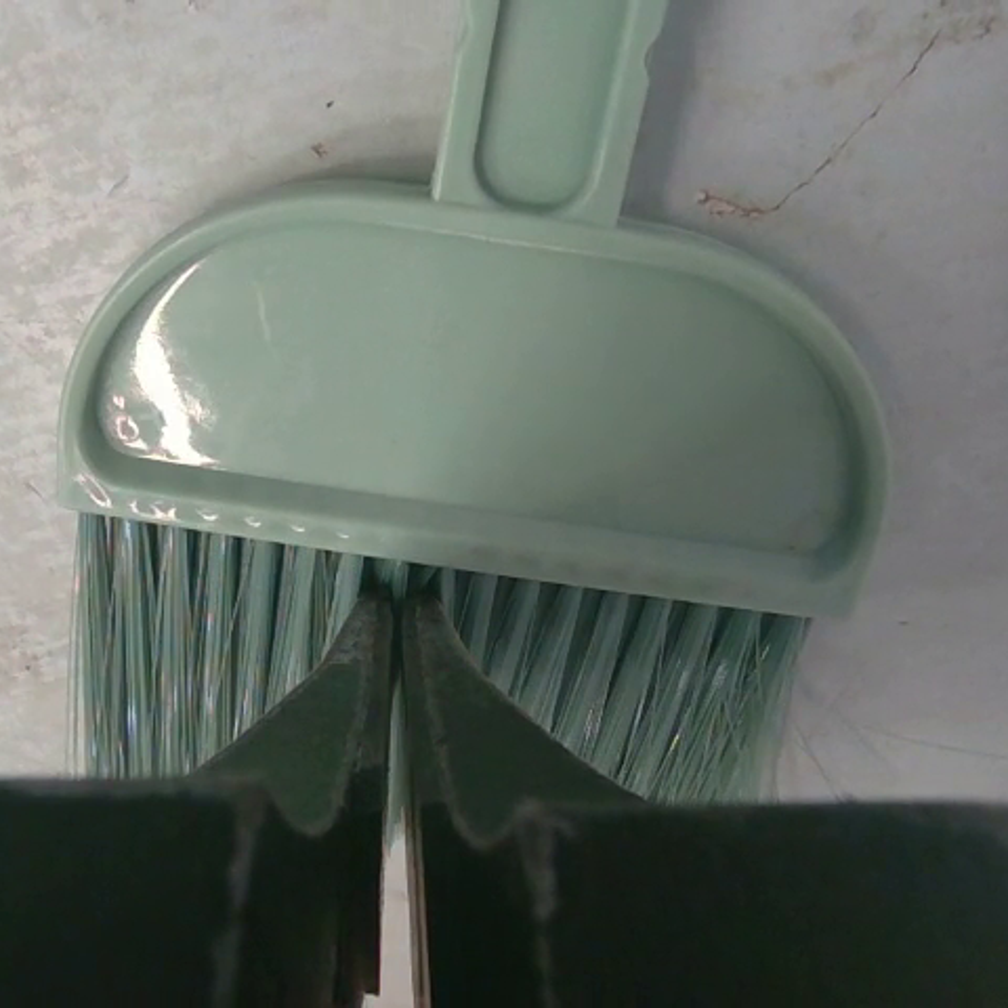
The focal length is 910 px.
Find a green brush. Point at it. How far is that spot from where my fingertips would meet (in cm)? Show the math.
Where the fingertips would meet: at (396, 607), depth ~ 14.9 cm
Green brush: at (488, 387), depth ~ 12.8 cm
Forward = object depth - fingertip depth = 12.8 - 14.9 = -2.1 cm
Right of the fingertips ~ 1.3 cm
Down from the fingertips ~ -3.3 cm
Total distance = sqrt(forward**2 + right**2 + down**2) = sqrt((-2.1)**2 + 1.3**2 + (-3.3)**2) = 4.1 cm
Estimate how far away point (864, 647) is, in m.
0.150
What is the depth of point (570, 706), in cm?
15.3
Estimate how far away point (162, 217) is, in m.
0.123
